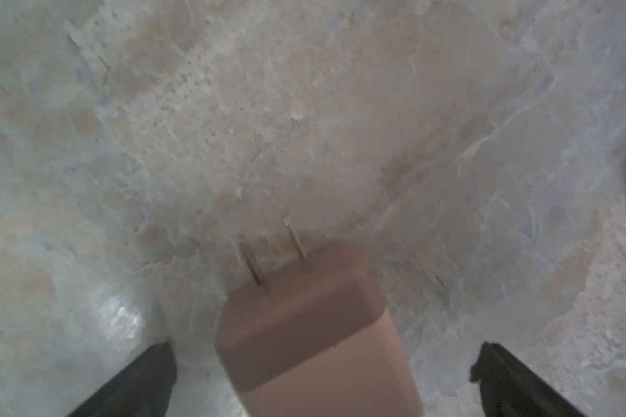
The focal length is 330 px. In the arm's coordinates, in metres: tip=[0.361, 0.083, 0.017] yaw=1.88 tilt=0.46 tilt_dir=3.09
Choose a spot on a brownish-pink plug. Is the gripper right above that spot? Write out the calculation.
Brownish-pink plug: pixel (314, 343)
Going straight down, the gripper lands at: (323, 362)
Gap right in the image ≈ -0.005 m
Gap up in the image ≈ 0.013 m
Image right, in the arm's axes = (cos(yaw), sin(yaw)) = (cos(1.88), sin(1.88)) = (-0.304, 0.953)
Image up, in the arm's axes = (-sin(yaw), cos(yaw)) = (-0.953, -0.304)
Move = gap right · image right + gap up · image up = -0.005 · (-0.304, 0.953) + 0.013 · (-0.953, -0.304) = (-0.011, -0.009) m
Target = tip + move = (0.361, 0.083) + (-0.011, -0.009) = (0.350, 0.074) m
Distance to move = √((-0.011)² + (-0.009)²) = 0.014 m
Lined up (within 0.02 m)? 0.014 < 0.02, so yes
